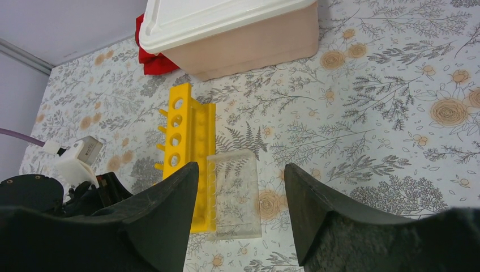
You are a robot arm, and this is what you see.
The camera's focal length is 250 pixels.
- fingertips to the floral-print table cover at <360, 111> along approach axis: 19 cm
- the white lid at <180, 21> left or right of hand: Left
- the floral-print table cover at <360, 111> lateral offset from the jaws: 18 cm right
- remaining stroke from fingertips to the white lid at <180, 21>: 29 cm
